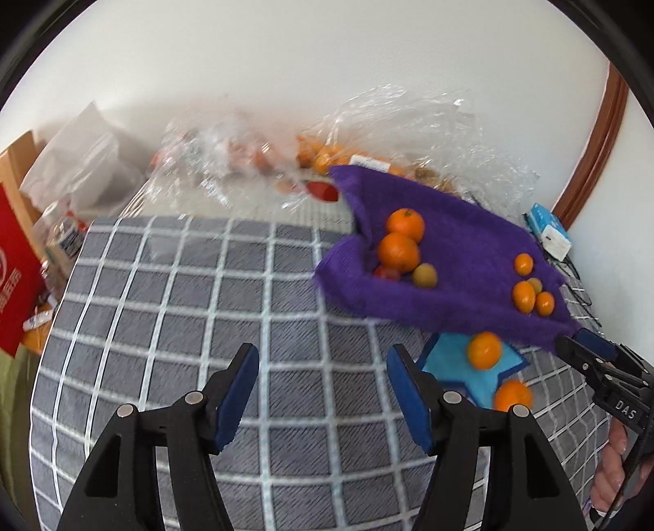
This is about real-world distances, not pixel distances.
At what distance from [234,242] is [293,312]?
0.09 meters

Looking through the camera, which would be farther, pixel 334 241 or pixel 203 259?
pixel 334 241

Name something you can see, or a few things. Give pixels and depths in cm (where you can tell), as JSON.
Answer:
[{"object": "small red strawberry-like fruit", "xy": [386, 273]}, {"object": "grey checked cloth", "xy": [184, 311], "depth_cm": 17.2}]

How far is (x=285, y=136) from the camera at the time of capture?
0.968ft

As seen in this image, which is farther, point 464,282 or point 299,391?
point 464,282

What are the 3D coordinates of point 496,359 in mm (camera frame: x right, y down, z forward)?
(150, 66, 173)

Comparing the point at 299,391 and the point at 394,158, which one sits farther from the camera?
the point at 394,158

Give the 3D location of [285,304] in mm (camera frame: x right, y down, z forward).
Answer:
(-29, 16, 194)

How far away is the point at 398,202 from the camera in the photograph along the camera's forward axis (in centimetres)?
31.5

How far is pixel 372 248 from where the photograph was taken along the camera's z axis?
228 millimetres

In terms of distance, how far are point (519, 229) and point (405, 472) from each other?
407mm

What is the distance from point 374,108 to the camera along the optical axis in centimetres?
31.4

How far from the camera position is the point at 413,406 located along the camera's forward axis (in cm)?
7.8

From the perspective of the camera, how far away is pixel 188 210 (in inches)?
8.68

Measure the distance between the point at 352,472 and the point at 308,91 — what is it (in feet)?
1.57

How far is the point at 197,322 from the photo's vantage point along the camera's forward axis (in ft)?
0.56

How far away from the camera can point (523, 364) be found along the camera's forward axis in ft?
0.65

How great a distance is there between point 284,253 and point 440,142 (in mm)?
348
